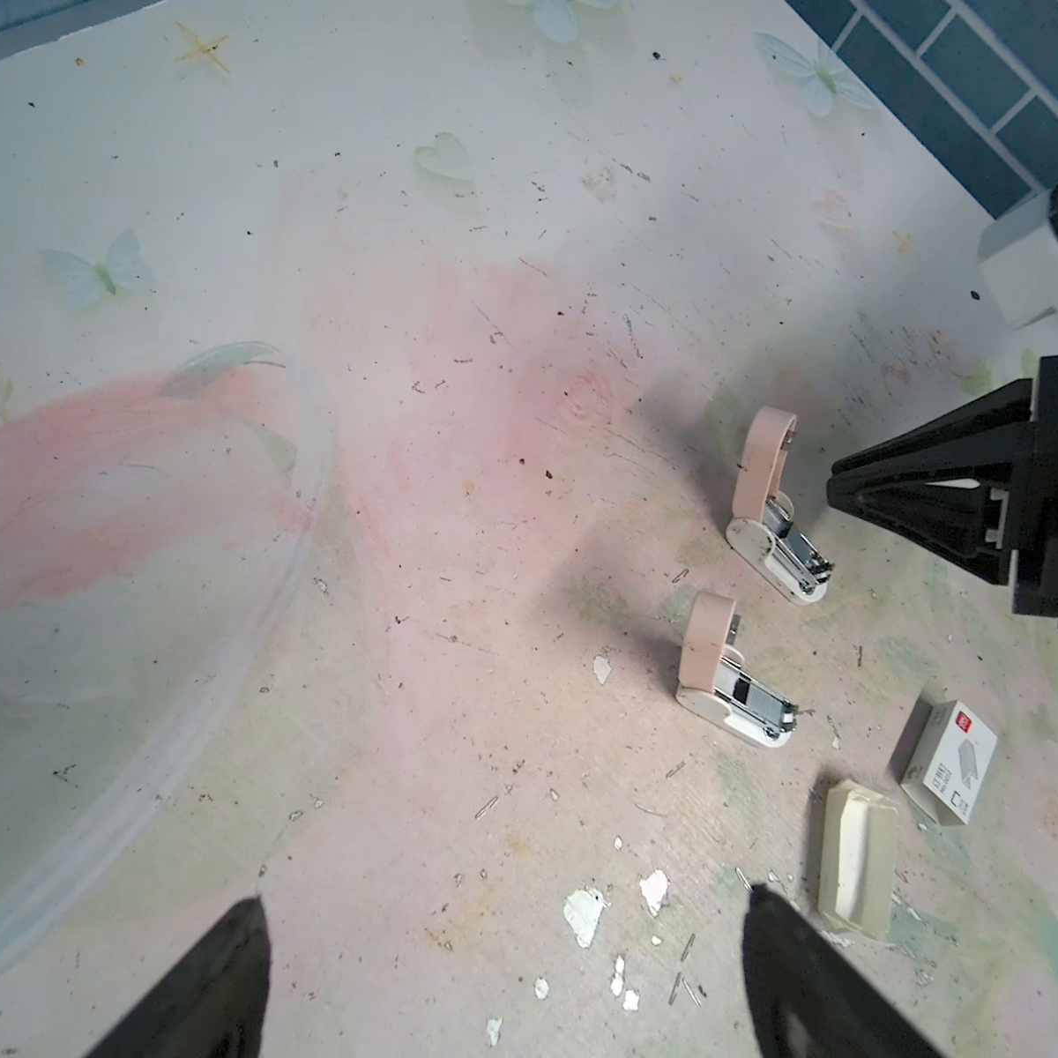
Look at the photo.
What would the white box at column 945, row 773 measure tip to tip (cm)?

5.9 cm

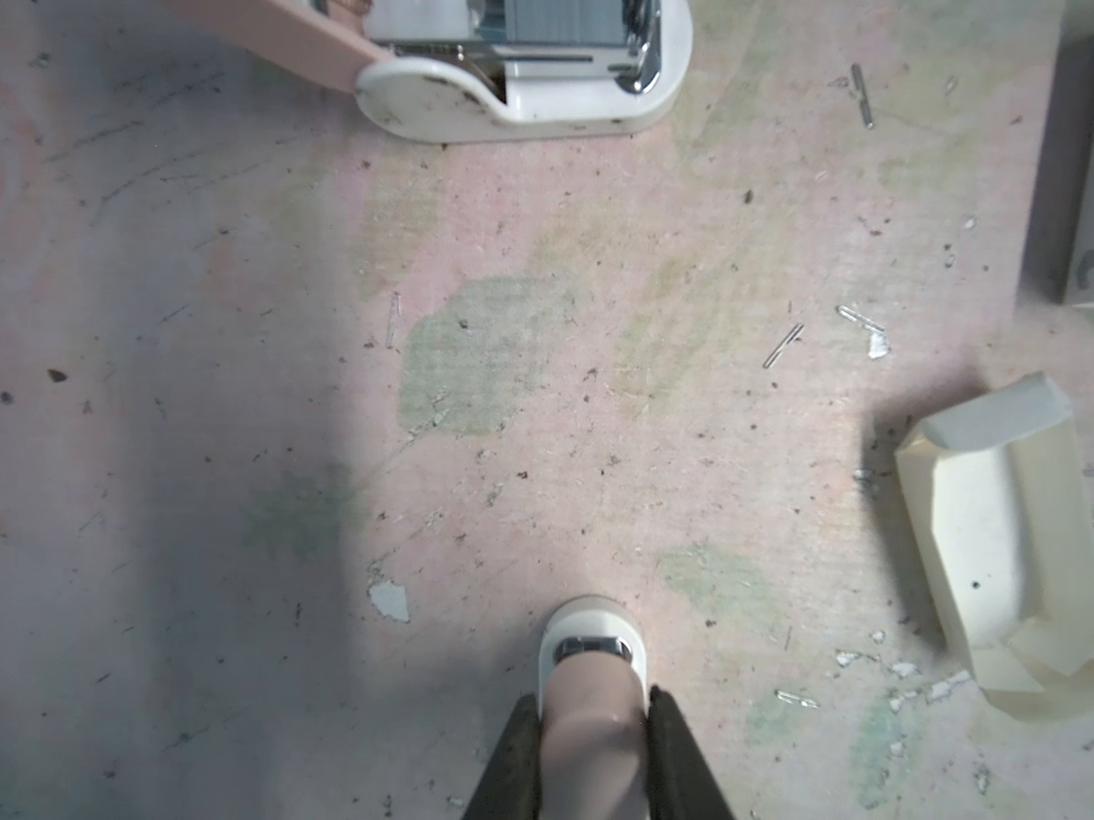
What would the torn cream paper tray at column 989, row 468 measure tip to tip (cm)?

7.0 cm

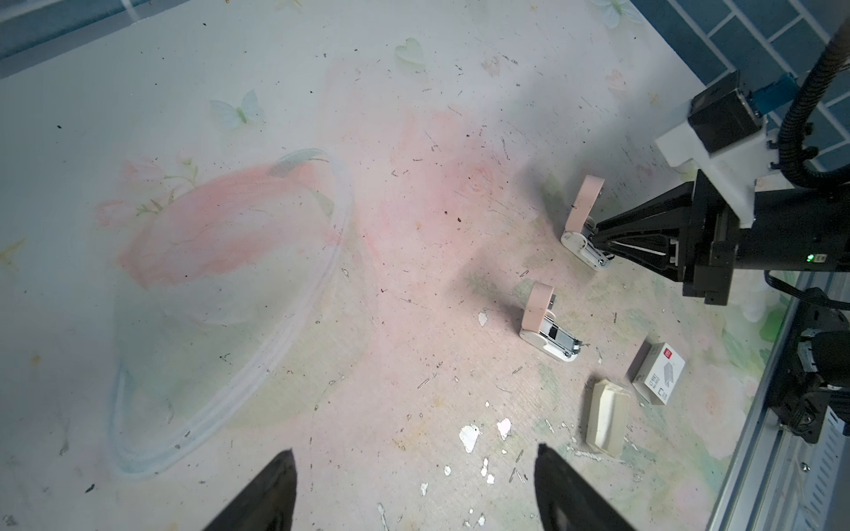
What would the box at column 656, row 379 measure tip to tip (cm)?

6.0 cm

